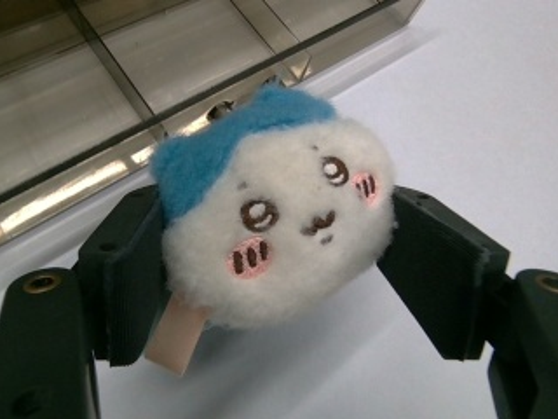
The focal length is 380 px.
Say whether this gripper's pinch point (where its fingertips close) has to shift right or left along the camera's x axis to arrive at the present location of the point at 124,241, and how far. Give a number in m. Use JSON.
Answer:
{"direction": "left", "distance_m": 0.031}

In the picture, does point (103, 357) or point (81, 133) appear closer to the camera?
point (103, 357)

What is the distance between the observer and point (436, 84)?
0.196 metres

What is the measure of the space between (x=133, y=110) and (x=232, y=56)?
5.3cm

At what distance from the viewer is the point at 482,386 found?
14.7 cm

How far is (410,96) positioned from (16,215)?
0.178 metres

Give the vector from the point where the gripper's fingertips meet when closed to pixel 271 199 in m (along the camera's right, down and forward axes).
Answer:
(-0.004, -0.009, -0.029)

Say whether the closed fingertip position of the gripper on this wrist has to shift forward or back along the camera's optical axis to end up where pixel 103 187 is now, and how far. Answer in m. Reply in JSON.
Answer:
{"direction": "forward", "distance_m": 0.026}

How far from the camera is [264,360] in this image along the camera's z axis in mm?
133

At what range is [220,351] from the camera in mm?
131

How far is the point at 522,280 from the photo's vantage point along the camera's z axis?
7.2 centimetres

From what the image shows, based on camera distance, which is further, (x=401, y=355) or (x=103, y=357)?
(x=401, y=355)

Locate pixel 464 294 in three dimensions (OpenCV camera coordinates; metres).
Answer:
(0.037, 0.017, 0.078)

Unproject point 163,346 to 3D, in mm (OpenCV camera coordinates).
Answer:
(-27, 32, 87)

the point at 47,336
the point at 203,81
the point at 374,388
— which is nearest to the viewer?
the point at 47,336

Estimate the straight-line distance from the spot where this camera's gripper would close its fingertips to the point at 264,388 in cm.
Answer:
5.8

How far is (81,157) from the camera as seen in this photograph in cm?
11.4

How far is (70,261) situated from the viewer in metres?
0.130

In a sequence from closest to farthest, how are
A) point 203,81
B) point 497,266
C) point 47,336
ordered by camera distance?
point 47,336
point 497,266
point 203,81

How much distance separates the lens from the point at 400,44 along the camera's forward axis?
20.1cm

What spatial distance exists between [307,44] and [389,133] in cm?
5.8

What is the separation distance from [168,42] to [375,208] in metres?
0.130

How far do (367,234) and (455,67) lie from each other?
154mm

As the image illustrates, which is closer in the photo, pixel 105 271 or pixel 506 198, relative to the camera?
pixel 105 271

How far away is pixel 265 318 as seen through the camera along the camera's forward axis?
0.283 feet

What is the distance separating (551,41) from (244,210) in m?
0.238

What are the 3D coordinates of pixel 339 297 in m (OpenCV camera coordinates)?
(0.023, 0.034, 0.147)
